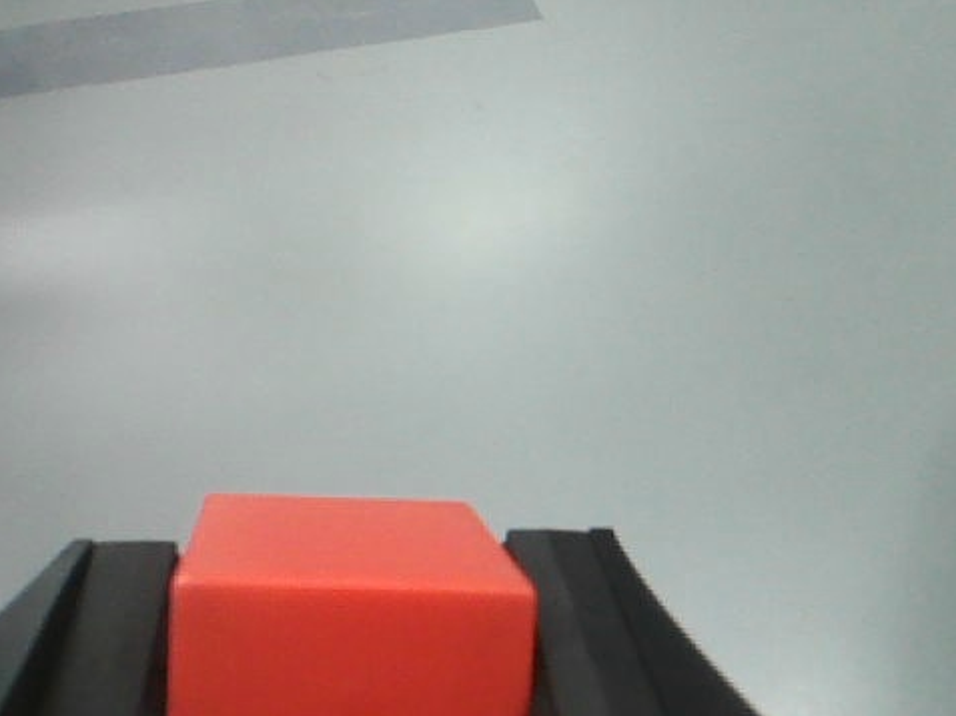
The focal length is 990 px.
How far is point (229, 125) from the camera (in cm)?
164.7
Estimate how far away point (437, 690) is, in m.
0.12
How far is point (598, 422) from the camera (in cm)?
129.6
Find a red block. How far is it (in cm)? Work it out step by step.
Location: (353, 636)
Edges: (169, 686), (530, 686)
Size in the image = 530 - 169 = 361 px
Physical size: about 4.3 cm
Distance = focal length * physical size / size in the image = 990 * 4.3 / 361 = 11.8 cm
